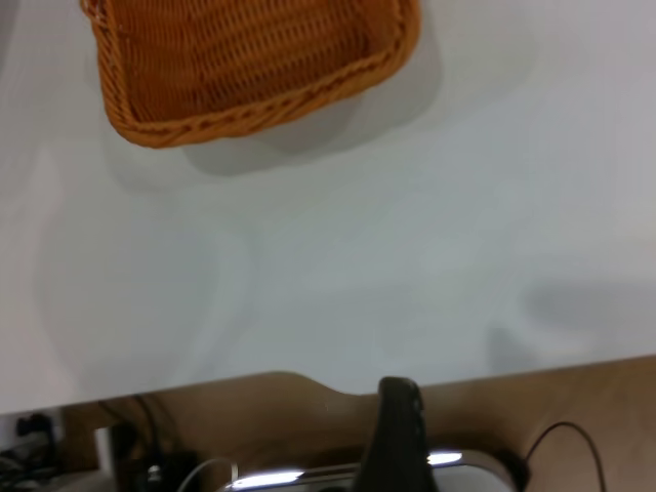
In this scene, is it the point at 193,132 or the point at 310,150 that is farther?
the point at 310,150

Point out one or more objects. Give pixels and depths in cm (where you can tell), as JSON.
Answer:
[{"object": "brown basket", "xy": [236, 73], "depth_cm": 45.7}, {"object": "thin cable", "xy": [563, 424]}]

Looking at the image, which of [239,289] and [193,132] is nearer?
[193,132]

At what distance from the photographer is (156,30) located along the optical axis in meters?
0.443

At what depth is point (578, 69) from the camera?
40.6 centimetres

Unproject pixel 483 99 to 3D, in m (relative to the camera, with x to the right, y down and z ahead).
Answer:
(0.107, -0.102, 0.419)

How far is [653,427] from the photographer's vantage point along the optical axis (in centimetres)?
38.0

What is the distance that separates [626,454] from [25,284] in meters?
0.447

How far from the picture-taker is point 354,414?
43.2 cm

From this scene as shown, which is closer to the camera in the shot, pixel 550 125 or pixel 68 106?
pixel 550 125

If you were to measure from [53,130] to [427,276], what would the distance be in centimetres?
31.6

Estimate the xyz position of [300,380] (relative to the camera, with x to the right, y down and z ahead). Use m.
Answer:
(-0.015, 0.091, 0.441)

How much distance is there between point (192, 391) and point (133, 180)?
165mm

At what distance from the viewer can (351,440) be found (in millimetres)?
434

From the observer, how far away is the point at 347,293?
1.418ft

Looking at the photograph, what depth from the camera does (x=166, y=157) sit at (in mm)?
473

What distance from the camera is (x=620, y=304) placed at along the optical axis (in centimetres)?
38.9

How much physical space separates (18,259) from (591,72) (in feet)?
1.453
